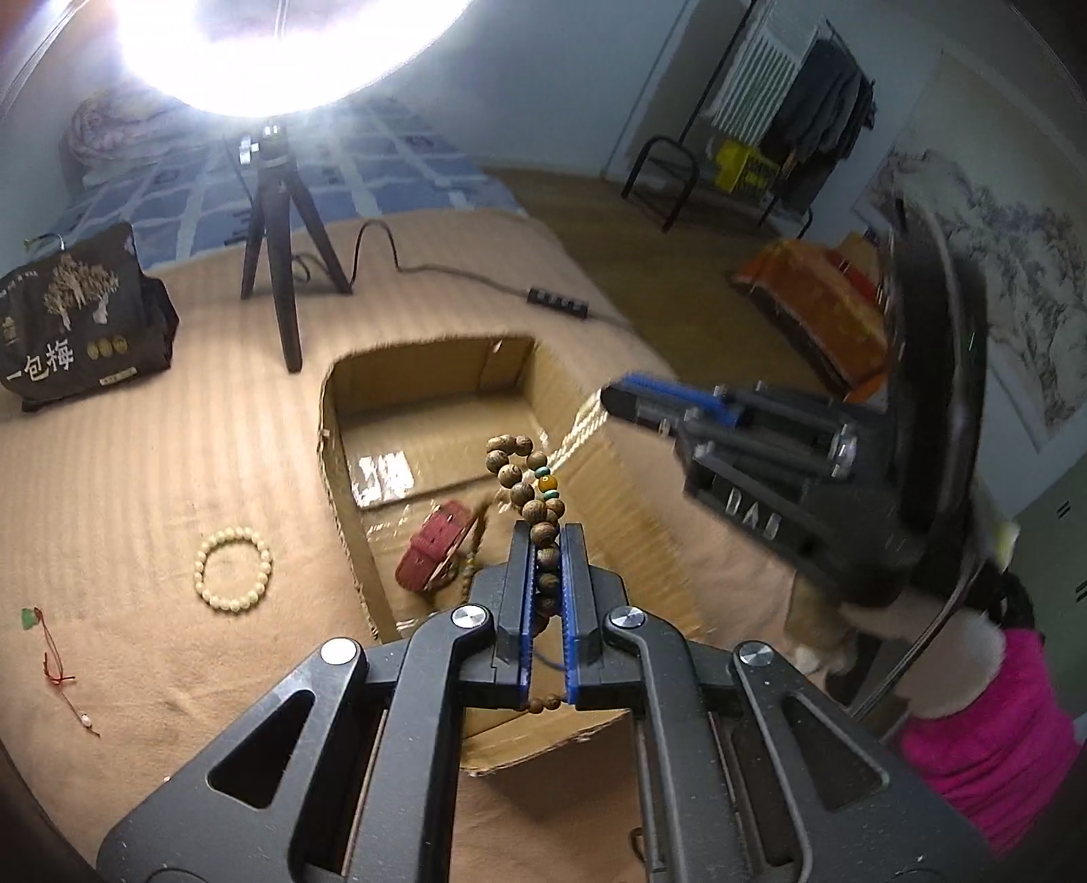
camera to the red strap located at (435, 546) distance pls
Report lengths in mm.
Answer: 204
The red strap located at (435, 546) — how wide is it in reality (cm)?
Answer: 2
